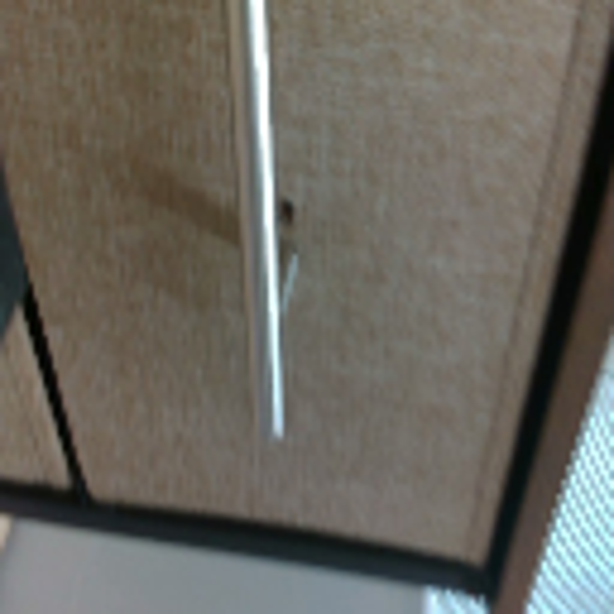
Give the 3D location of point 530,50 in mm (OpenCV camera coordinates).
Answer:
(71, -61, 190)

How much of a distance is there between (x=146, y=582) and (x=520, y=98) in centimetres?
61.1

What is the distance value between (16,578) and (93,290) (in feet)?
1.773

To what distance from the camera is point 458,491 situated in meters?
0.290

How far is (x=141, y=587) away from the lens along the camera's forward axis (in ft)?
2.208

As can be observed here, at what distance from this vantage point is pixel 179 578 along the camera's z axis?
0.675 metres

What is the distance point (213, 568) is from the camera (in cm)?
67.6

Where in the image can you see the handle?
(261, 218)

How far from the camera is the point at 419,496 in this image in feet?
0.958

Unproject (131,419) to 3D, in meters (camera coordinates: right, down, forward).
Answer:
(-0.083, 0.040, 0.281)

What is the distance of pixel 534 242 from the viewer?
224 millimetres

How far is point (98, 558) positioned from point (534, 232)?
24.30 inches

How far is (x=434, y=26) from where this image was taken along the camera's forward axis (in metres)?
0.187

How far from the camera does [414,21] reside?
18.7 cm

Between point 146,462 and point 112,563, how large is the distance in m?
0.448
